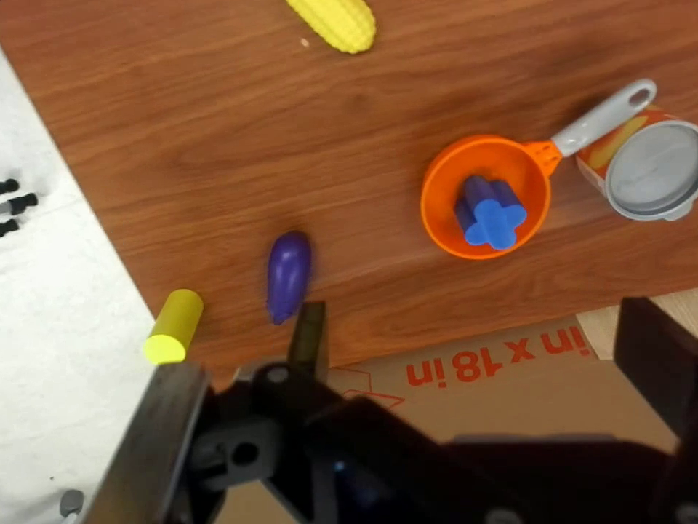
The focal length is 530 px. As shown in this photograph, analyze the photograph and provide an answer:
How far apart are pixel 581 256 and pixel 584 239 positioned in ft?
0.053

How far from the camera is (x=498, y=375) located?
438mm

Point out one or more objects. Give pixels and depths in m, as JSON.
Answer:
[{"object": "peach can", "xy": [659, 169], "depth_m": 0.328}, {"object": "yellow cylinder", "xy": [175, 323], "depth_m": 0.432}, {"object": "purple eggplant", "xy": [289, 274], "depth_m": 0.416}, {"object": "pot", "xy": [439, 197], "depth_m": 0.405}]

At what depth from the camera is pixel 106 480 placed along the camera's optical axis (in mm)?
87

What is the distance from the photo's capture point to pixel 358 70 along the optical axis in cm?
36.6

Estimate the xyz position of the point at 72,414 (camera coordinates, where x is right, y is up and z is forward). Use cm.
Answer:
(-83.2, -46.0, 166.4)

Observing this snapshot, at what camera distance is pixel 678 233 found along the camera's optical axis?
0.418 meters

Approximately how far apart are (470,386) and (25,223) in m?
1.263

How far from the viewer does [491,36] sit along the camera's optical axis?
35.2cm

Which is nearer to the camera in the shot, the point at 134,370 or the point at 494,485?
the point at 494,485

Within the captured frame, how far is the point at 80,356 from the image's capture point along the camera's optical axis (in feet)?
5.068

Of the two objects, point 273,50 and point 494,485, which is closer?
point 494,485

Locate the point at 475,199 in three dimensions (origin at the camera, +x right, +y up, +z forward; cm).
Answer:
(9.1, 4.5, 37.6)

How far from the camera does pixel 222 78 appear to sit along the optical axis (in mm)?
374

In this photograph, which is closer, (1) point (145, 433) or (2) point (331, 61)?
(1) point (145, 433)

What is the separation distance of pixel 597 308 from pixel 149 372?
4.554 ft

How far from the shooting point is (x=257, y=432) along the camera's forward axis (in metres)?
0.114

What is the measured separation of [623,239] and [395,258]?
0.186 meters
